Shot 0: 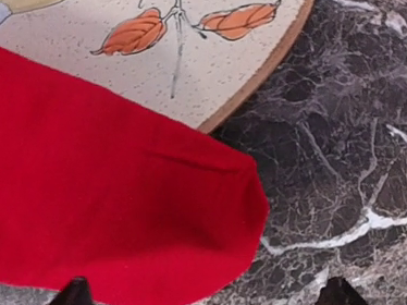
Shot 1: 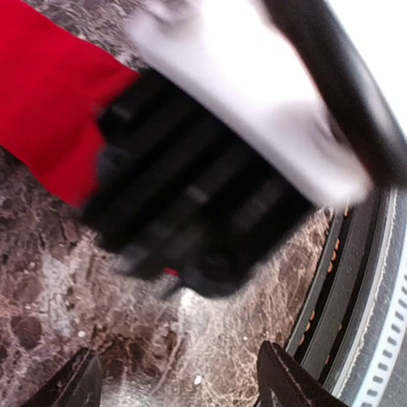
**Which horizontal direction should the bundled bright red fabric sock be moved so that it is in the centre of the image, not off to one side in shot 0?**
right

